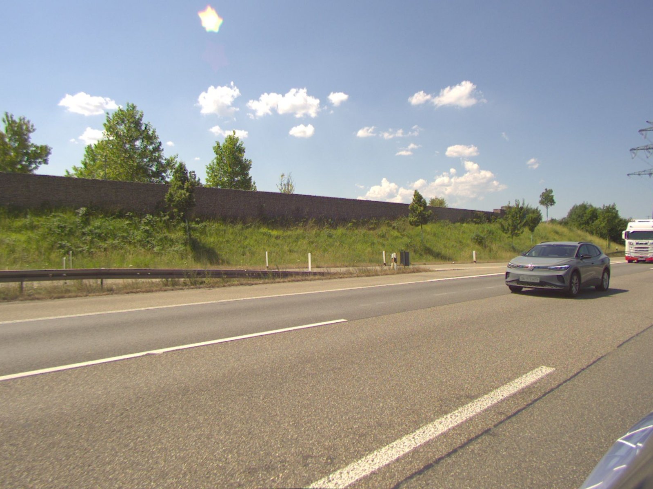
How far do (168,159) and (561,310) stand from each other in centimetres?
3342

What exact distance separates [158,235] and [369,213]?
2135 cm

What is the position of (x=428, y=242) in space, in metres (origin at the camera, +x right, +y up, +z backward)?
(10.06, 0.20, -40.74)

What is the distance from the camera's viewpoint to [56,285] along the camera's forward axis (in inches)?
491

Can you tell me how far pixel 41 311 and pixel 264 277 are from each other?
26.1ft

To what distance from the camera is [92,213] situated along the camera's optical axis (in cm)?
2569

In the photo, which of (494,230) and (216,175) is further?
(494,230)

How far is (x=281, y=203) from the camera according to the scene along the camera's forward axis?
112ft

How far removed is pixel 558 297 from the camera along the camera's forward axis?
38.4 ft

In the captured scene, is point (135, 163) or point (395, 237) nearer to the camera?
point (135, 163)

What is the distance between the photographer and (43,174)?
24831 millimetres

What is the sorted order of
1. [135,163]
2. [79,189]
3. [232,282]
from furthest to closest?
[135,163] > [79,189] > [232,282]

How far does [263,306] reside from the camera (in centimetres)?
946

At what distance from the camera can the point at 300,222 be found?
3432 centimetres

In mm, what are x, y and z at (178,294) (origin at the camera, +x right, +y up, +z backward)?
(-4217, -1385, -11347)

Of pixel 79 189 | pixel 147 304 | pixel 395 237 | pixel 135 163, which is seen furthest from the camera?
pixel 395 237

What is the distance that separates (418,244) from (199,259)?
2146 centimetres

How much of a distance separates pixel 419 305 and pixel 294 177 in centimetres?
3229

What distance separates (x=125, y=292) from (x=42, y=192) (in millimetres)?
18602

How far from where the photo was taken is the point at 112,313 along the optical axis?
8.24m

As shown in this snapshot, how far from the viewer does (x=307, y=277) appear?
54.2 feet

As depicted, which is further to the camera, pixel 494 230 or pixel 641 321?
pixel 494 230

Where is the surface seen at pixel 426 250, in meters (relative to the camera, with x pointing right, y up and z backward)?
(9.33, -0.50, -38.58)
